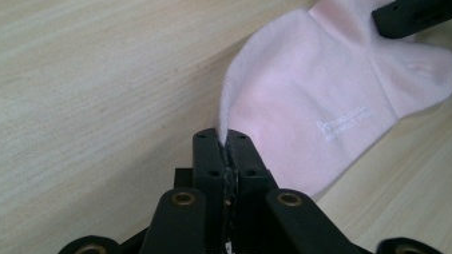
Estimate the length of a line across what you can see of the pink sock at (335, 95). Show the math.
Real span ≈ 7.9 cm
Opposite edges: (278, 19), (371, 143)
Apparent span = √((371 - 278)² + (143 - 19)²) = 155 px
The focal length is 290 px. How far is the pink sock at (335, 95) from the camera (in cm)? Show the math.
Depth = focal length · real span / apparent span = 290 · 7.9 / 155 = 14.8 cm
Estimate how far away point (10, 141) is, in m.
0.105
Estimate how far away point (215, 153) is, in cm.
8.8
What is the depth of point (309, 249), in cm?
5.5
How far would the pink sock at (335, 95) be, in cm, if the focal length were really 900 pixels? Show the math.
Depth = focal length · real span / apparent span = 900 · 7.9 / 155 = 45.9 cm
